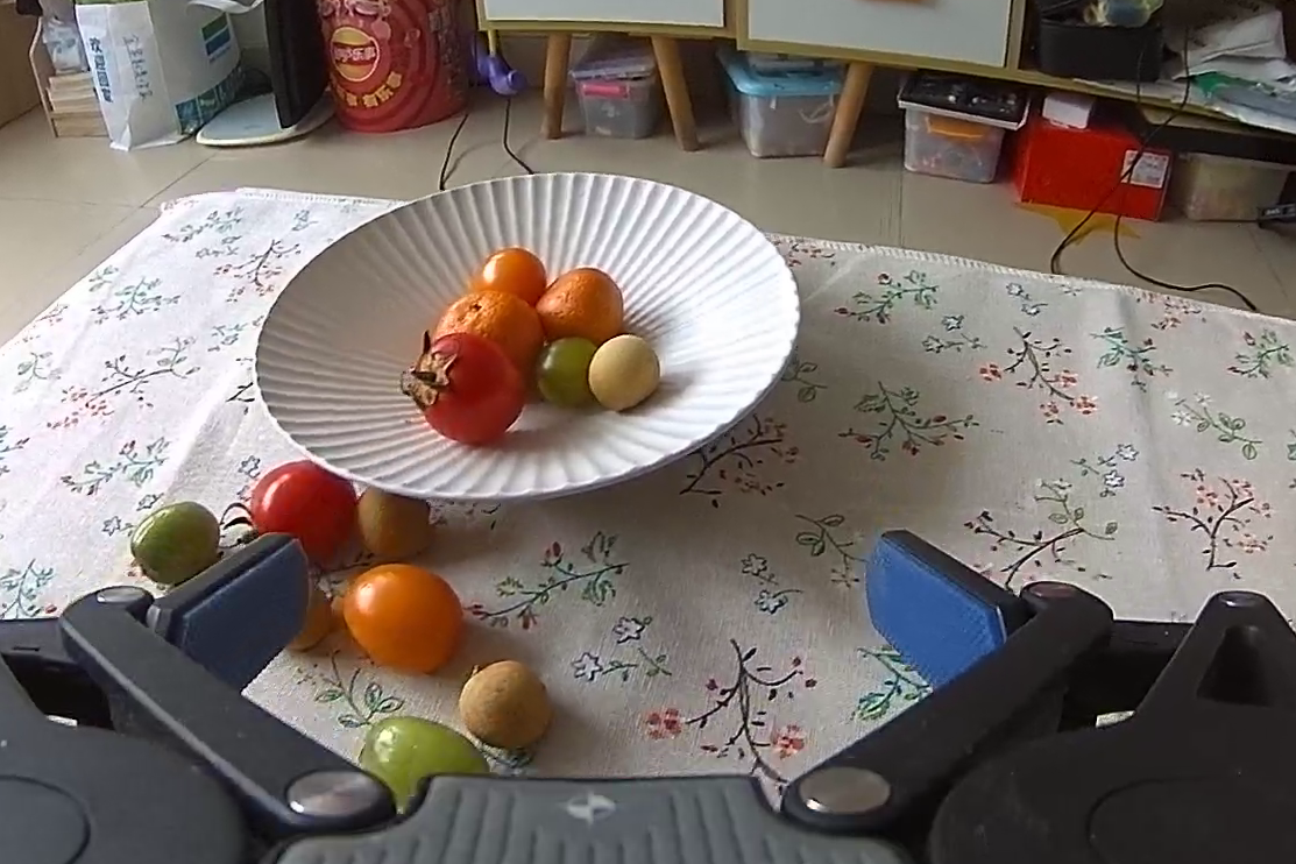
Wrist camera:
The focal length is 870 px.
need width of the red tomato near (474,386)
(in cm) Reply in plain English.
The real width of the red tomato near (474,386) is roughly 3.7cm.
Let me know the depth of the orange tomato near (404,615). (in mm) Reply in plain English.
In camera coordinates, the orange tomato near (404,615) has a depth of 242mm.
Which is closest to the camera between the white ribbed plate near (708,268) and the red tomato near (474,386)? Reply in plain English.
Of the white ribbed plate near (708,268) and the red tomato near (474,386), nearest the camera position is the red tomato.
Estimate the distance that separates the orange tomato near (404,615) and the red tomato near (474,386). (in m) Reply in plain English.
The estimated distance from the red tomato near (474,386) to the orange tomato near (404,615) is 0.081m.
